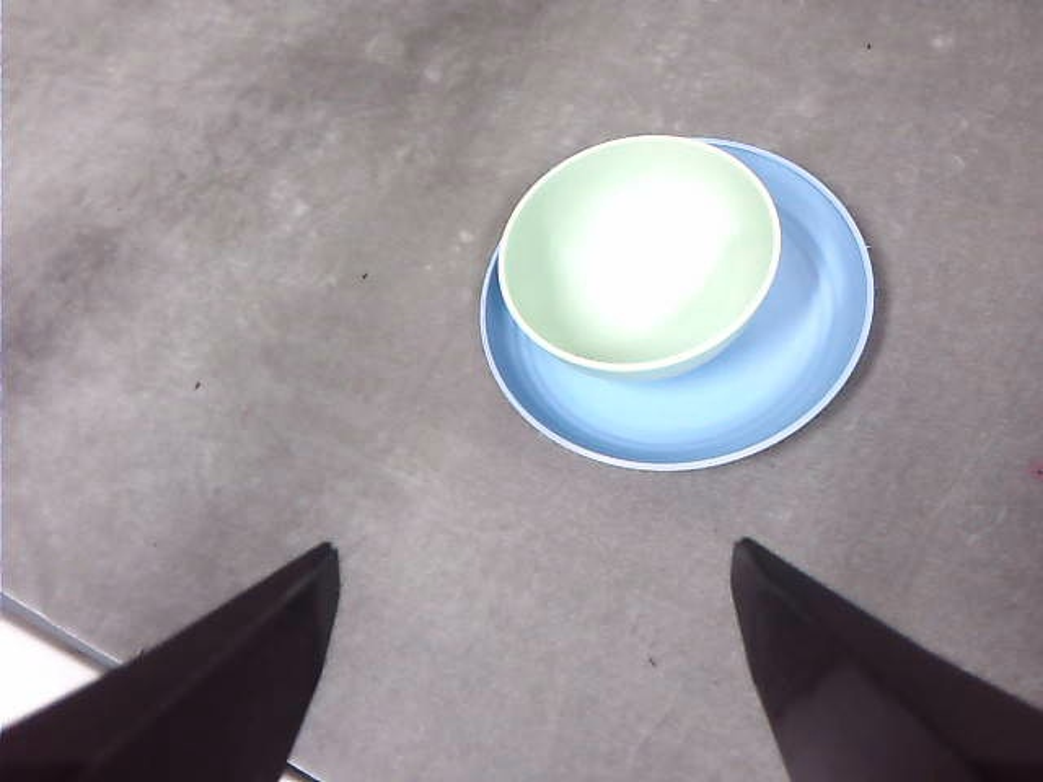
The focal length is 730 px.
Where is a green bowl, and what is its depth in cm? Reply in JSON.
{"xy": [639, 251], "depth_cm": 42.3}
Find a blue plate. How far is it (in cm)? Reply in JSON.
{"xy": [807, 367], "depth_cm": 36.8}
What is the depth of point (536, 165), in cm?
47.4
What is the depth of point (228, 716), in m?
0.088
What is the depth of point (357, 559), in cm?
38.3
